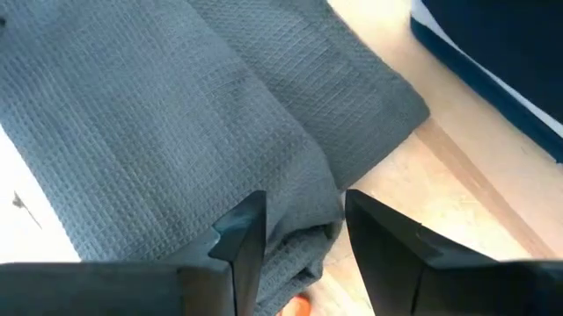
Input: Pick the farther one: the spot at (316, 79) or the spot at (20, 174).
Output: The spot at (20, 174).
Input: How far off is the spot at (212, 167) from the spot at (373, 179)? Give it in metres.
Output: 0.087 meters.
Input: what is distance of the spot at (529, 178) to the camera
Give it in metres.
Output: 0.147 meters.
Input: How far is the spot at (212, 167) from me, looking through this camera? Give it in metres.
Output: 0.143 meters.
